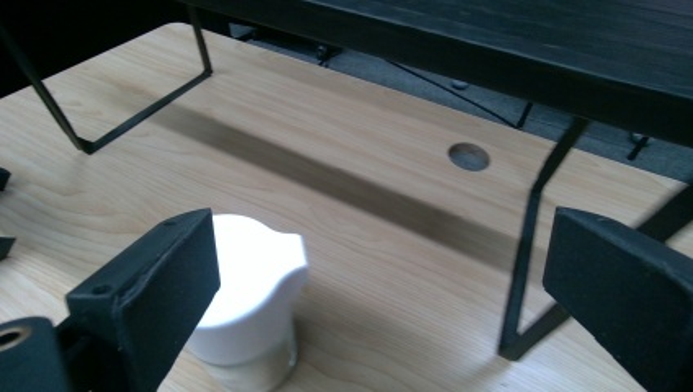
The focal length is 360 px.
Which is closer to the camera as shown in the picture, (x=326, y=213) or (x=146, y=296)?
(x=146, y=296)

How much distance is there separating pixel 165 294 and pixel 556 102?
4.99 inches

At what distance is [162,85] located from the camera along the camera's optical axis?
0.469 metres

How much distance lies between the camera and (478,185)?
37.2 centimetres

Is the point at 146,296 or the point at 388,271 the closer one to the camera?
the point at 146,296

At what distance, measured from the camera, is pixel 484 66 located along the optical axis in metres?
0.122

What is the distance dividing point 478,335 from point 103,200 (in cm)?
34.9

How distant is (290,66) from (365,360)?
419 mm

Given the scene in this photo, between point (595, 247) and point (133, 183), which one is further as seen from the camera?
point (133, 183)

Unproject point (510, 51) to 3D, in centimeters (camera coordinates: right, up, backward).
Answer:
(5.4, 4.8, -11.6)

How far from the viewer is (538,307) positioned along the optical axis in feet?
0.925

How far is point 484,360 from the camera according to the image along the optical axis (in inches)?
9.95

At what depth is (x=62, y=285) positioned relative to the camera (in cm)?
27.3

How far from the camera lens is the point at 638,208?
360 mm

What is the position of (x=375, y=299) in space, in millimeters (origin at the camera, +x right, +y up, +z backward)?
(23, -82, -280)

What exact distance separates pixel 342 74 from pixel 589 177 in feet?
1.102

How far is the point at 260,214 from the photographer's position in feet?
1.081

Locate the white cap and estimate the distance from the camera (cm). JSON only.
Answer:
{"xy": [249, 286], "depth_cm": 15.4}
